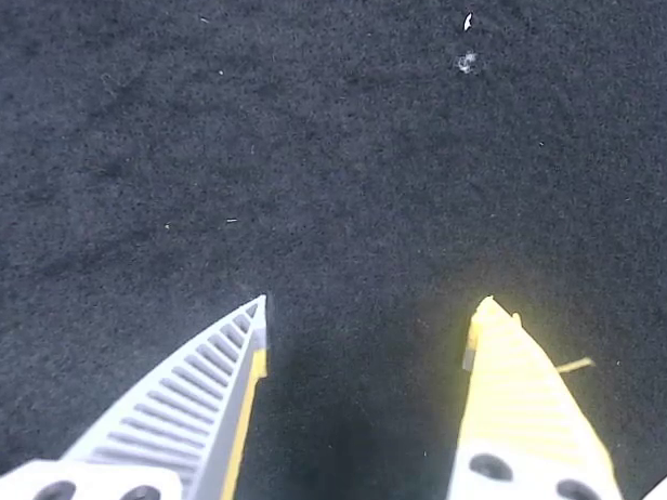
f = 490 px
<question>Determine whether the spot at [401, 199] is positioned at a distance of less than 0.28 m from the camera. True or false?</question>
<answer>True.</answer>
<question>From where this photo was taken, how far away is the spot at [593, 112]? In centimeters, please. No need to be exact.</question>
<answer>About 21 cm.</answer>
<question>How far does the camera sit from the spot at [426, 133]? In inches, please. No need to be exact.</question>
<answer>The depth is 7 in.</answer>
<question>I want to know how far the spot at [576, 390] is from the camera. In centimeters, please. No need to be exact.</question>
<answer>The camera is 19 cm from the spot at [576, 390].</answer>
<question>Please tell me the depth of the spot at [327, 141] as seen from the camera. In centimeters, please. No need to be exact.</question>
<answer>Around 17 cm.</answer>
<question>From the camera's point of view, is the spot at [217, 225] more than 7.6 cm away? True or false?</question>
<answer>True.</answer>
